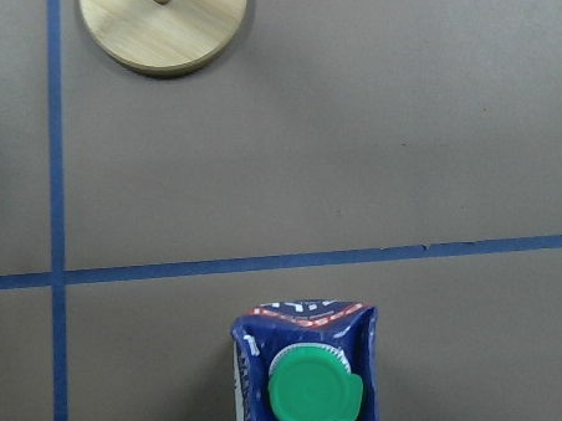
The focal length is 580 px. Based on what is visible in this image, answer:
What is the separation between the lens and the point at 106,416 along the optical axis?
0.397 metres

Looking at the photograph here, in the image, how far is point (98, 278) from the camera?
16.35 inches

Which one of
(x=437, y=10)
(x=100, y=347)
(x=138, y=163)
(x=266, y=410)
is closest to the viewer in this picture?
(x=266, y=410)

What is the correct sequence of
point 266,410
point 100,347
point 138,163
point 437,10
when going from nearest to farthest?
point 266,410 → point 100,347 → point 138,163 → point 437,10

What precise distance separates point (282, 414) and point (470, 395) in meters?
0.239

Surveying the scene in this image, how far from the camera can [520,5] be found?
462mm

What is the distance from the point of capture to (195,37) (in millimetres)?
441

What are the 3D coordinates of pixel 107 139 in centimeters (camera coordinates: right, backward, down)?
(-12.9, -43.5, -5.3)

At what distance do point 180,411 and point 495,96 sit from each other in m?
0.331

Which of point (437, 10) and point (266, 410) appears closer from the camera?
point (266, 410)

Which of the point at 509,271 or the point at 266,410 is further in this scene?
the point at 509,271

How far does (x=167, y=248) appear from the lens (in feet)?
1.380

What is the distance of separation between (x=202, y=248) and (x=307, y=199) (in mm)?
86

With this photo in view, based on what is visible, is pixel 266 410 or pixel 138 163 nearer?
pixel 266 410

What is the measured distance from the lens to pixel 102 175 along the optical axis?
0.430 meters

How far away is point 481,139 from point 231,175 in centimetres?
19.1

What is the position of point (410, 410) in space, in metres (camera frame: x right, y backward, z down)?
(0.092, -0.402, 0.142)

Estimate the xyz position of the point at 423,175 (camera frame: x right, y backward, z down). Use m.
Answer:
(0.107, -0.435, -0.026)

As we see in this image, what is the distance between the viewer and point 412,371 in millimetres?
408

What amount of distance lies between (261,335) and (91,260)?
9.07 inches

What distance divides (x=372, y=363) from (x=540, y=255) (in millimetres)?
253

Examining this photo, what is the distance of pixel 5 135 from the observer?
43.4 centimetres

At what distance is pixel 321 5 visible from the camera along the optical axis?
45.9cm
